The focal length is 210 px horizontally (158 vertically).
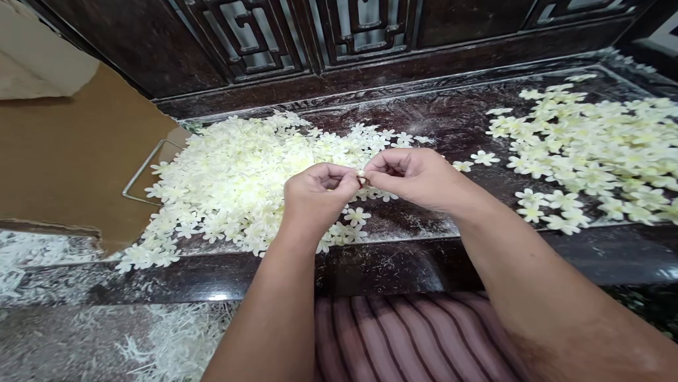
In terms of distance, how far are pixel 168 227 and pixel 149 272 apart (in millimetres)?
83

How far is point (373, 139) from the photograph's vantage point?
35.6 cm

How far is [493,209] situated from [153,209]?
47.5cm

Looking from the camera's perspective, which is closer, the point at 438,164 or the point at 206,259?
the point at 438,164

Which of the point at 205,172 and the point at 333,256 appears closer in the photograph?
the point at 333,256

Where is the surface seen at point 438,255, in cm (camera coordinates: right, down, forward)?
(11.8, 10.1, 26.5)

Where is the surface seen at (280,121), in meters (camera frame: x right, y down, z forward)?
(-0.123, -0.193, 0.412)

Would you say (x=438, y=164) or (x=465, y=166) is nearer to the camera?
(x=438, y=164)

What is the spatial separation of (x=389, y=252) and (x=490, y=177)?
8.02 inches

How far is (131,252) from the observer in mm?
307

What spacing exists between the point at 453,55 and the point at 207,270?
648 millimetres

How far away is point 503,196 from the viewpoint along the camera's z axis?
29.0cm

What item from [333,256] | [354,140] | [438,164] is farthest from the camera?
[354,140]

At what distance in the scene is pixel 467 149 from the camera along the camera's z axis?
335 mm

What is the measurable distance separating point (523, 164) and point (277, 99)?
489 millimetres

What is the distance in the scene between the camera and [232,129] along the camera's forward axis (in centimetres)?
36.5

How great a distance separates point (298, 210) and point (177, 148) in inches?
13.75

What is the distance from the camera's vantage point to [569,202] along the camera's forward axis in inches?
10.53

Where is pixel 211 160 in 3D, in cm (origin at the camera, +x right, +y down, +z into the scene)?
(-21.3, -6.8, 33.3)

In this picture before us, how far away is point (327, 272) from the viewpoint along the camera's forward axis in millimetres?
275

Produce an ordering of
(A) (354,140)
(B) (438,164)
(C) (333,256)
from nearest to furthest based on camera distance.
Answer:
(B) (438,164)
(C) (333,256)
(A) (354,140)

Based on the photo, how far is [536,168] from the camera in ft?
0.946

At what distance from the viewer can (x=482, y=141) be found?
1.105 ft
